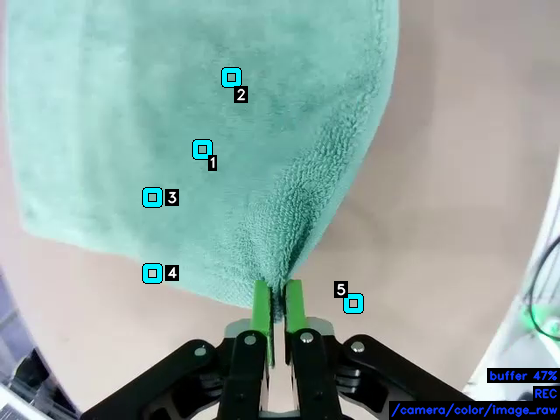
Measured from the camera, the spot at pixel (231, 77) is 18.0 centimetres away.
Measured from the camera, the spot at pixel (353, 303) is 23.4 centimetres away.
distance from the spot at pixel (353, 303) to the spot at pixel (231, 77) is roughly 18.2 centimetres
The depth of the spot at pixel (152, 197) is 22.5 centimetres.
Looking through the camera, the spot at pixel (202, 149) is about 20.3 centimetres away.
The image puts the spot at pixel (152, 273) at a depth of 25.6 centimetres.
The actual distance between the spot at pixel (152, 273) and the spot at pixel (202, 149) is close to 12.2 centimetres.
